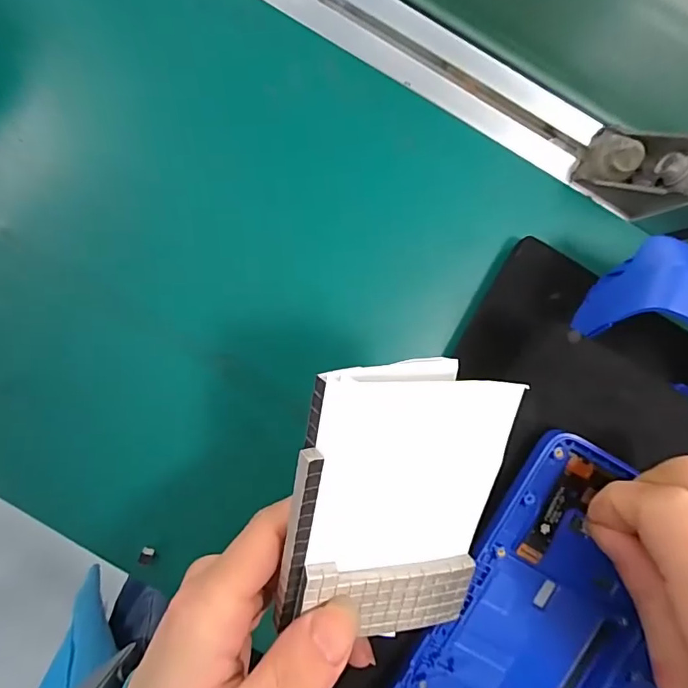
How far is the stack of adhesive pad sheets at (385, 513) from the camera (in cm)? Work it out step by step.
Edge pixels: (425, 358), (364, 635)
Real size: about 10.6 cm
Apparent size = sqrt((425 - 364)^2 + (635 - 358)^2) = 284 px
Focal length: about 470 px
Distance from the camera = focal length * real size / apparent size = 470 * 10.6 / 284 = 17.5 cm
